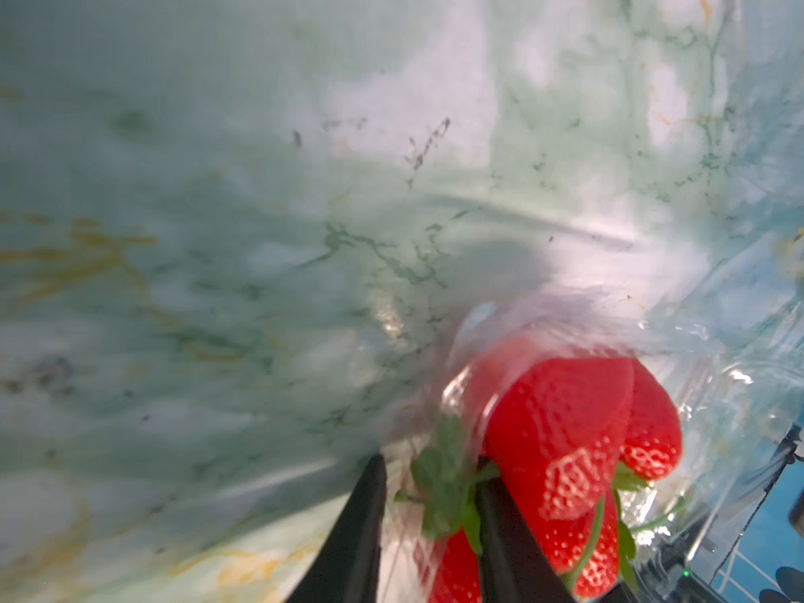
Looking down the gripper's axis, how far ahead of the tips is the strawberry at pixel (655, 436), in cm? about 1.3 centimetres
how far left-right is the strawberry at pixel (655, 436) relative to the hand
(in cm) right by 7.3 centimetres
